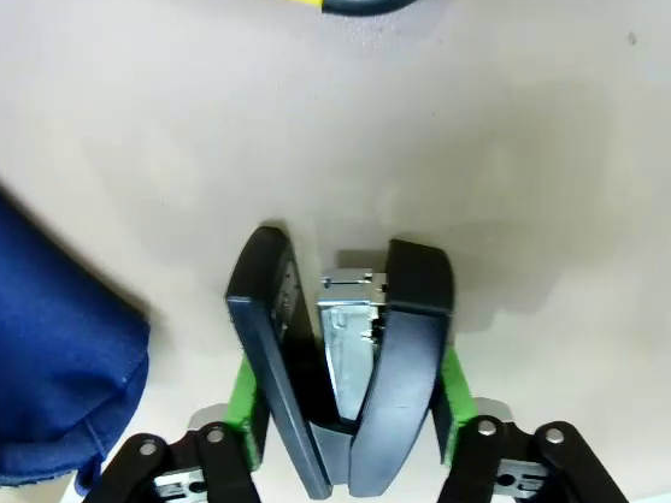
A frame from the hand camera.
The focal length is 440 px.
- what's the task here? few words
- gripping a stapler
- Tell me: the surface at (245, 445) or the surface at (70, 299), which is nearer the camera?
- The surface at (245, 445).
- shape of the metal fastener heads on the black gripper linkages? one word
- round
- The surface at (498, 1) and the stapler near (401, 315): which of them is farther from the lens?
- The stapler near (401, 315).
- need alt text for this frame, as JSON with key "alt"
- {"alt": "Gripper with green pads around a dark stapler on a pale surface, blue fabric at left"}
